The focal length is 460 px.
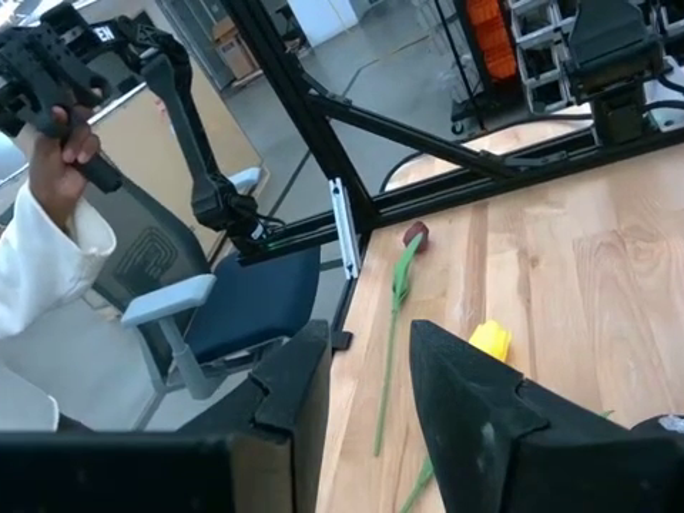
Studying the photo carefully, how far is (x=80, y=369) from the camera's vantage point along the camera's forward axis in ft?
9.461

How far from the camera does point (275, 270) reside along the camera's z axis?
1.398 m

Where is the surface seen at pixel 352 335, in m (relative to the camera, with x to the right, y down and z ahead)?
(0.012, 0.099, 0.578)

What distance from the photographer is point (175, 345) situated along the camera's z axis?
1173 mm

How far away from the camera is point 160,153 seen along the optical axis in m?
2.866

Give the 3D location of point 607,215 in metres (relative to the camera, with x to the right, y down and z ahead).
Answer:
(0.296, -0.045, 0.523)

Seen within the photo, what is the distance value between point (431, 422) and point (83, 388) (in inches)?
123.64

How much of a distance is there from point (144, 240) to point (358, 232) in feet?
3.253

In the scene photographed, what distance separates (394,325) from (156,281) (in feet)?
3.627

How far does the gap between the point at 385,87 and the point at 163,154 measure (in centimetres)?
207.3

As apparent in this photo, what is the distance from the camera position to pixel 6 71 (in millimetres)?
416

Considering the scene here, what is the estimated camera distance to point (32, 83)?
1.390 ft

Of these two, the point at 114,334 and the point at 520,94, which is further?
the point at 114,334

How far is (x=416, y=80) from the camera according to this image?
3745 millimetres

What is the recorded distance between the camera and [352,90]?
4.476 m

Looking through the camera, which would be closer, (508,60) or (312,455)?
(312,455)

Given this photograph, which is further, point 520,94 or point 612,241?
point 520,94

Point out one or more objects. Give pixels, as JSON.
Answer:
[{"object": "controller", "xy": [97, 173]}]
